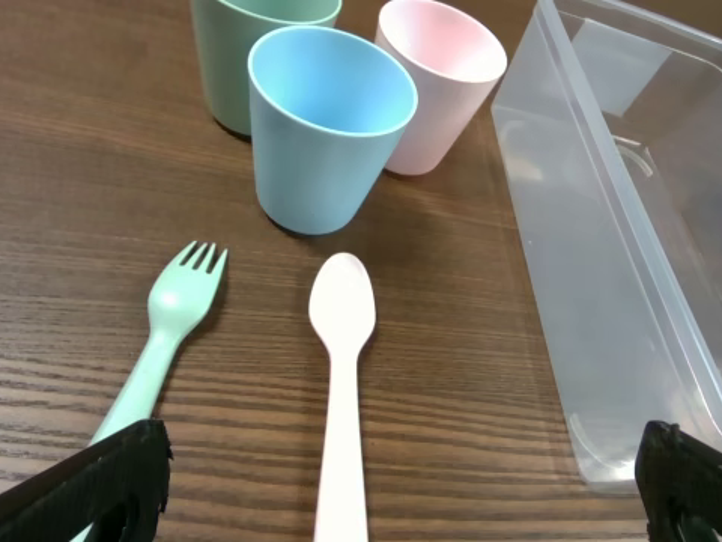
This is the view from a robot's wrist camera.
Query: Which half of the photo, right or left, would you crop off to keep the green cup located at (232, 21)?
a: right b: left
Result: a: right
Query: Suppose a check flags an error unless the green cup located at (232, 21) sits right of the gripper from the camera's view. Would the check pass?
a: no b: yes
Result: a: no
